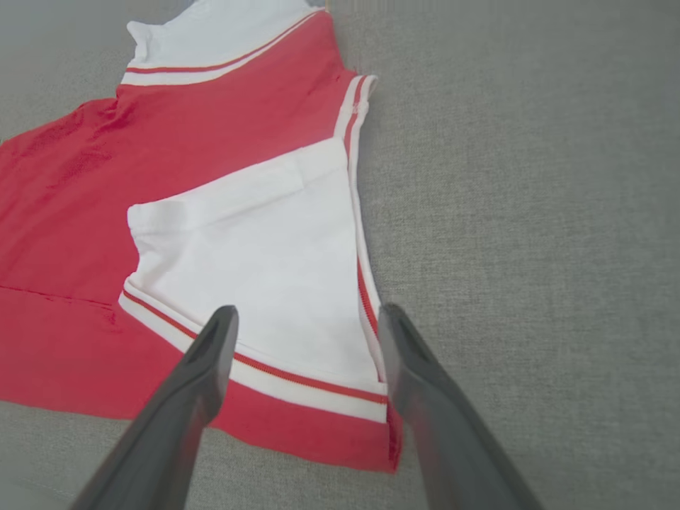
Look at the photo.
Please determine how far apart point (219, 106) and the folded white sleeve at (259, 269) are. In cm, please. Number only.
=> 11.4
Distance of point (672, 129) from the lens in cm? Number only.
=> 15.6
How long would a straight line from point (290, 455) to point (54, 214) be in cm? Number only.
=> 24.1
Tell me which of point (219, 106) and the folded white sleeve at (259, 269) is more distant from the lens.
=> point (219, 106)
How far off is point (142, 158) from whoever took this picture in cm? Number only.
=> 22.7
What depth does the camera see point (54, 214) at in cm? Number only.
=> 24.1
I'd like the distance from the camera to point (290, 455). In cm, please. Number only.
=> 16.3
